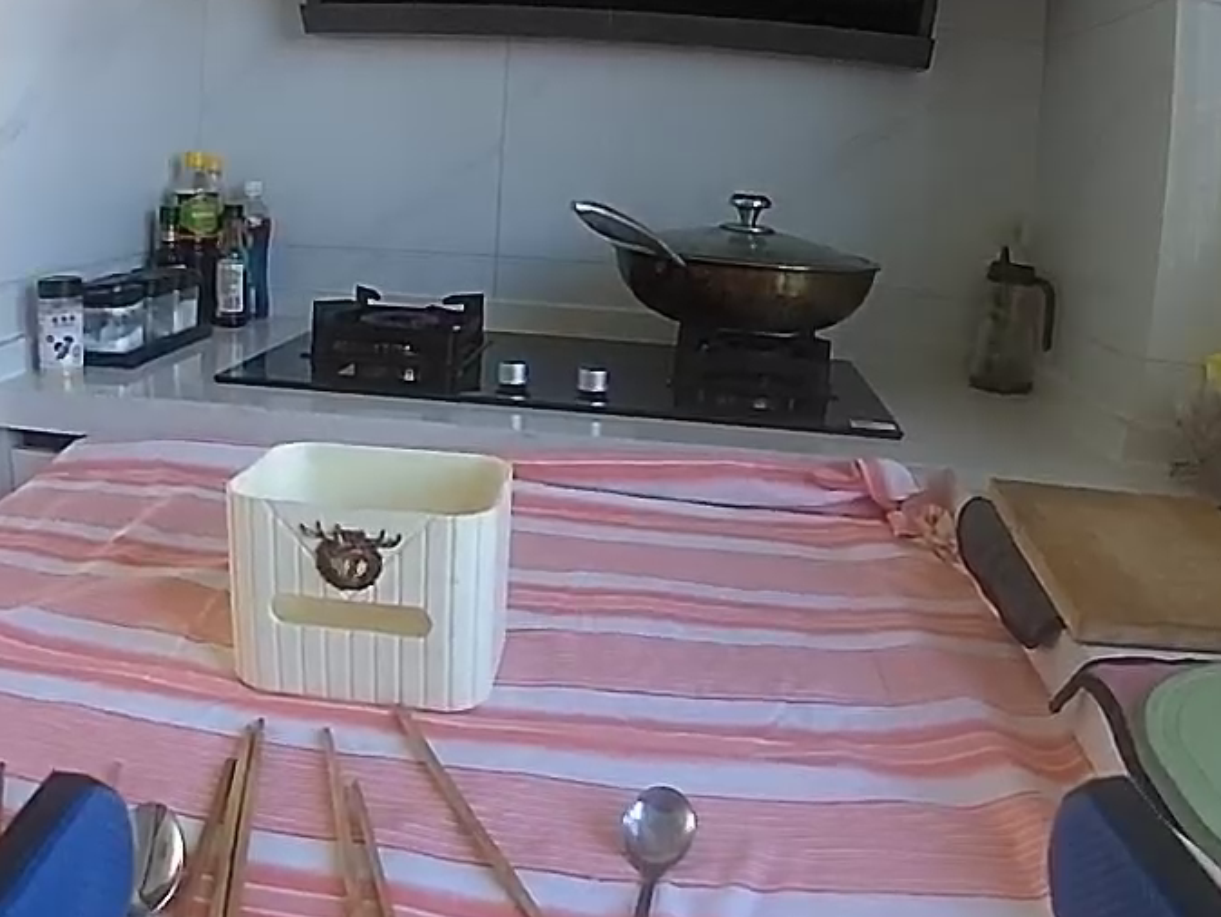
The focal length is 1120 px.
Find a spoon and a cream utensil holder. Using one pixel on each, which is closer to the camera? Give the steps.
Spoon: at (660, 827), depth ≈ 51.9 cm
Cream utensil holder: at (368, 557), depth ≈ 62.4 cm
Depths: 51.9 < 62.4
Closer: spoon
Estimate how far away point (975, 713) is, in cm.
64.6
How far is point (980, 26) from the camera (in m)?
1.472
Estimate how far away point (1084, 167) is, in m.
1.300
